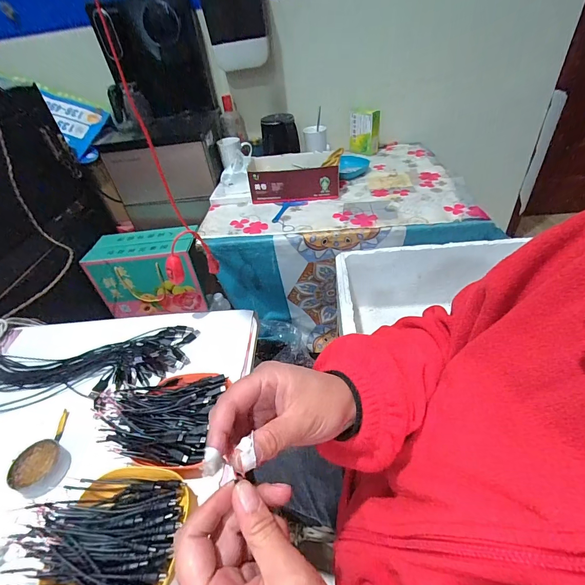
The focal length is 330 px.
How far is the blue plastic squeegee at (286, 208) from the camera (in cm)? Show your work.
Edges: (272, 222), (306, 201)
Real size ~ 11.2 cm
Size in the image = sqrt((306 - 272)**2 + (222 - 201)**2) = 40 px
Depth = focal length * real size / size in the image = 330 * 11.2 / 40 = 92.4 cm
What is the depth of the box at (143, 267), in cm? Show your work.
Edges: (84, 271), (197, 272)
Real size ~ 37.4 cm
Size in the image = sqrt((197 - 84)**2 + (272 - 271)**2) = 113 px
Depth = focal length * real size / size in the image = 330 * 37.4 / 113 = 109.2 cm
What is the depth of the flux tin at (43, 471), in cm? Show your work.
Edges: (58, 443), (12, 490)
Real size ~ 8.8 cm
Size in the image = sqrt((58 - 12)**2 + (490 - 443)**2) = 66 px
Depth = focal length * real size / size in the image = 330 * 8.8 / 66 = 44.0 cm
